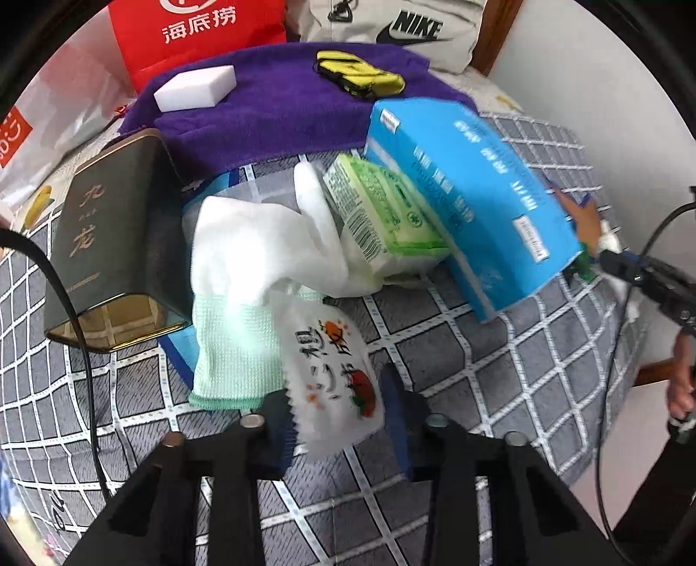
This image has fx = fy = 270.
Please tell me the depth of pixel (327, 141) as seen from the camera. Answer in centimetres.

Approximately 17.9 cm.

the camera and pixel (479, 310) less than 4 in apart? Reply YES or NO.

NO.

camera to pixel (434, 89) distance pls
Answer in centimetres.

Approximately 21.1 cm.

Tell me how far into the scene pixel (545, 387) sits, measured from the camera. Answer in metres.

Approximately 0.149 m.

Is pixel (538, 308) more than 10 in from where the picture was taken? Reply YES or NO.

NO.

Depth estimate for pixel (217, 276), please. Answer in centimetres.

Approximately 11.0 cm.

